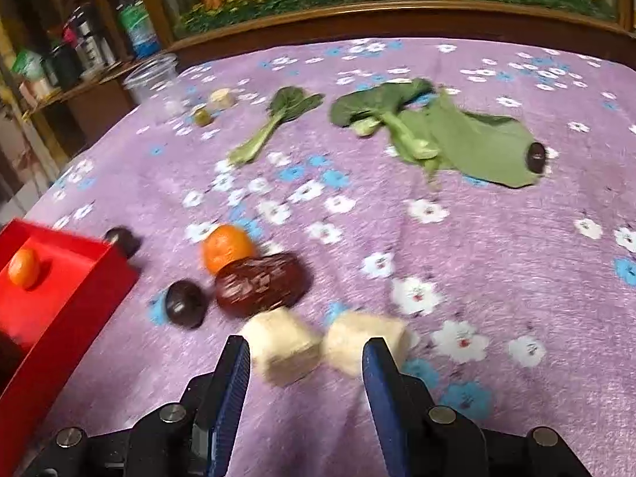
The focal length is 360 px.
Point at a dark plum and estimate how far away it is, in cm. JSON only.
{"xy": [185, 303], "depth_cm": 18.9}
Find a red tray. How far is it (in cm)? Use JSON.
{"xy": [89, 312], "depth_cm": 20.1}
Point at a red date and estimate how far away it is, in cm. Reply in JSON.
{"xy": [261, 284], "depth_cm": 17.8}
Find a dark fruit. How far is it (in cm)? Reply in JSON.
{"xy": [536, 156], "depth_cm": 22.0}
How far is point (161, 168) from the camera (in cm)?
35.1
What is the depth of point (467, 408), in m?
0.133
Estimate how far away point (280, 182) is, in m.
0.277
